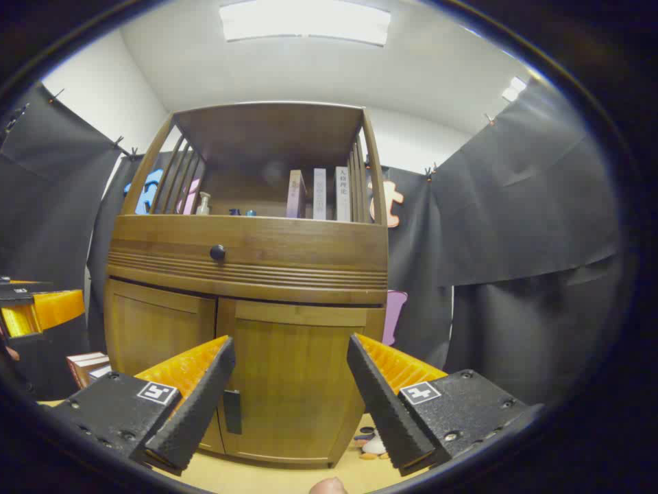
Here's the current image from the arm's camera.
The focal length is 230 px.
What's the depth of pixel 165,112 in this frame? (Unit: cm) Looks like 111.5 cm.
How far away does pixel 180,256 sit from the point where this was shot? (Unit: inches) It's roughly 12.4 in from the lens.
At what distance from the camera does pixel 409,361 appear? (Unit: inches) Approximately 4.0 in.
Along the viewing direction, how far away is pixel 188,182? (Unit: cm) Roughly 62.0 cm from the viewpoint.
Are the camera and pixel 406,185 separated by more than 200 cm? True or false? False
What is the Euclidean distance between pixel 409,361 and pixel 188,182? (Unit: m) Just about 0.811 m.
